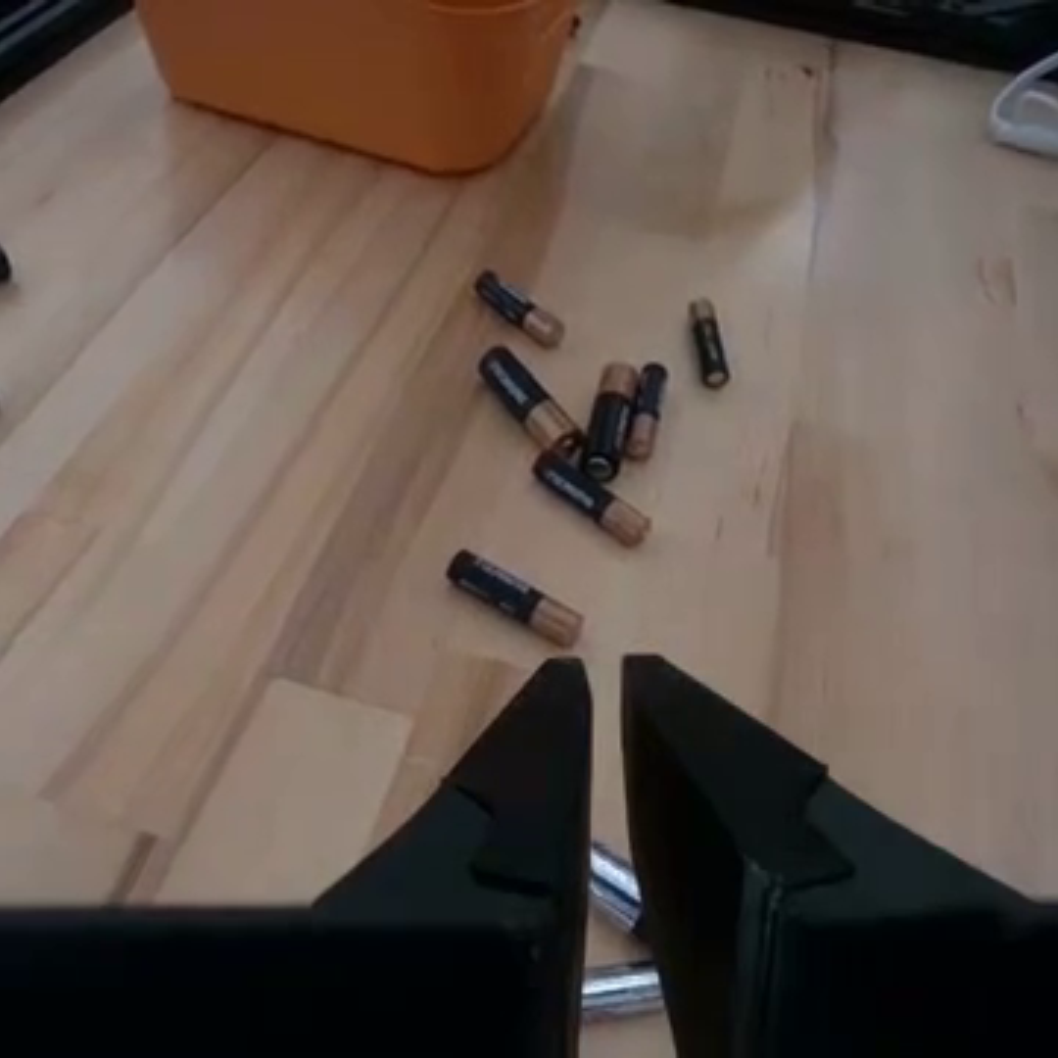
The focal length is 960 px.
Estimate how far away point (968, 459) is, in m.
0.35
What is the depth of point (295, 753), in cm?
25.1
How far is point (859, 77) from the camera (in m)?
0.55
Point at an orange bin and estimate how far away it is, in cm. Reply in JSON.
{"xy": [404, 77], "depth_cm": 39.9}
